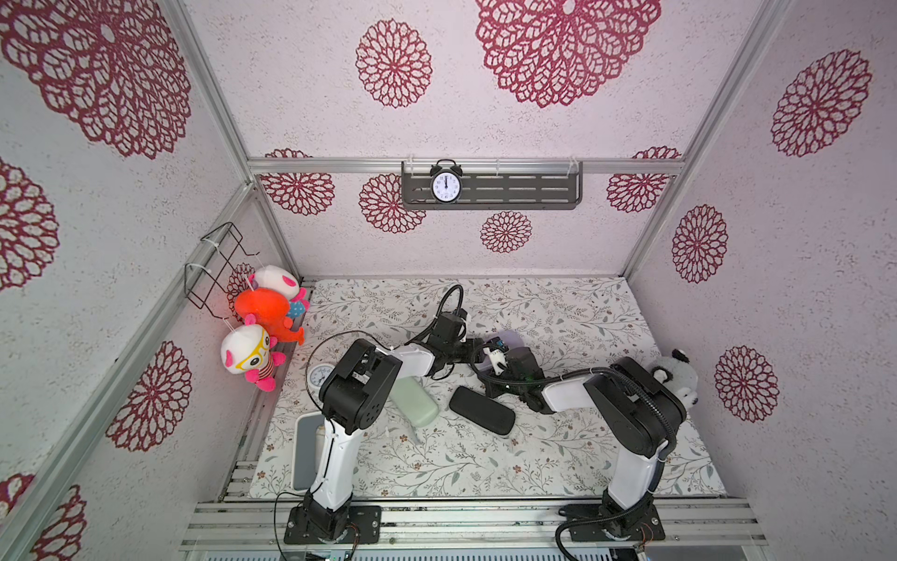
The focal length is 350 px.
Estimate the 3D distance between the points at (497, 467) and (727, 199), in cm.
84.9
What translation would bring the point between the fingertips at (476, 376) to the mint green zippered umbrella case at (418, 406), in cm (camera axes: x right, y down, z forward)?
-15.6, 6.5, -7.1
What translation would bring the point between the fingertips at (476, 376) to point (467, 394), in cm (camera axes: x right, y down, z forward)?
-2.8, 3.9, -5.6
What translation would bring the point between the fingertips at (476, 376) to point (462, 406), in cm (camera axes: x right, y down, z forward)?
-4.2, 6.4, -7.3
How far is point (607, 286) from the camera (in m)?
1.218
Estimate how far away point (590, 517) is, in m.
0.762
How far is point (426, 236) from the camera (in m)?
1.154
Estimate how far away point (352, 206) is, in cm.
106.5
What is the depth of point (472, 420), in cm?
88.1
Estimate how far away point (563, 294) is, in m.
1.202
